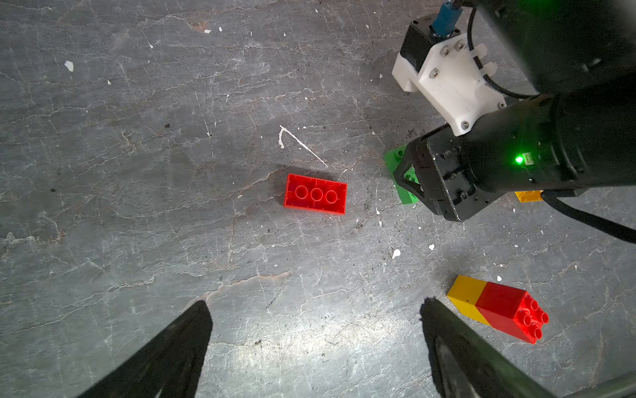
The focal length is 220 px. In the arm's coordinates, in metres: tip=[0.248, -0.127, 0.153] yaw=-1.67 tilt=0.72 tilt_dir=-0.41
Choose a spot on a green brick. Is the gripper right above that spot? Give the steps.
Green brick: pixel (394, 155)
Going straight down, the gripper lands at: (282, 272)
Gap right in the image ≈ 0.129 m
Gap up in the image ≈ 0.123 m
Image right, in the arm's axes = (cos(yaw), sin(yaw)) = (cos(-1.67), sin(-1.67)) = (-0.099, -0.995)
Image up, in the arm's axes = (-sin(yaw), cos(yaw)) = (0.995, -0.099)
Move = gap right × image right + gap up × image up = 0.129 × (-0.099, -0.995) + 0.123 × (0.995, -0.099) = (0.110, -0.141) m
New position = tip + move = (0.248, -0.127) + (0.110, -0.141) = (0.358, -0.268) m
Distance to move = √(0.110² + (-0.141)²) = 0.179 m
Lined up (within 0.02 m)? 0.179 ≥ 0.02, so no
